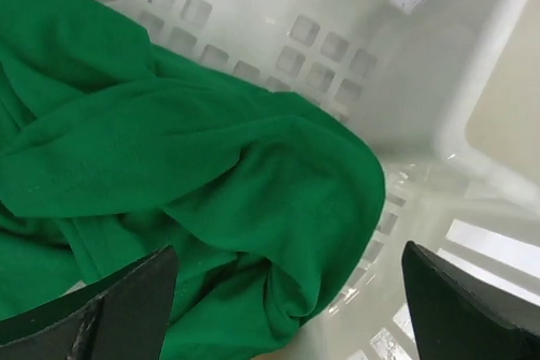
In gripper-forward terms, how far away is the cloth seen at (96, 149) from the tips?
0.046 m
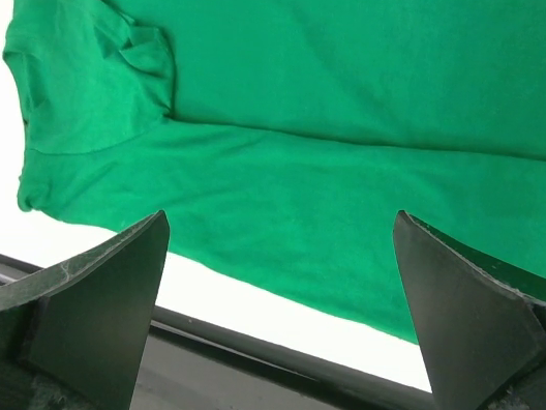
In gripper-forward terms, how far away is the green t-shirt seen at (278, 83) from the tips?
0.148 m
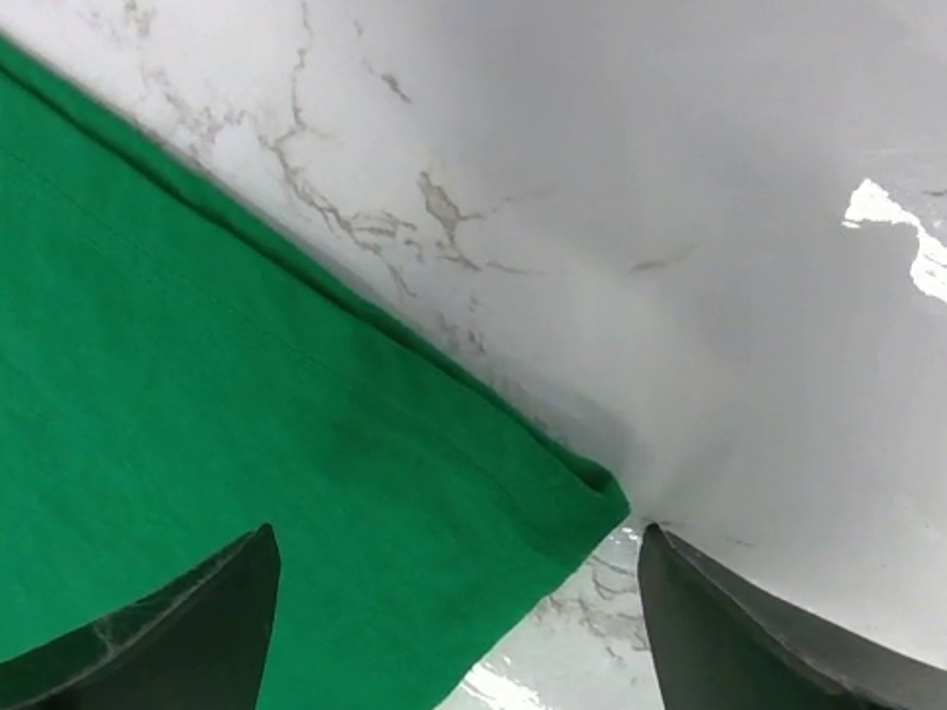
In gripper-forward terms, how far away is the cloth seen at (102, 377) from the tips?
0.047 m
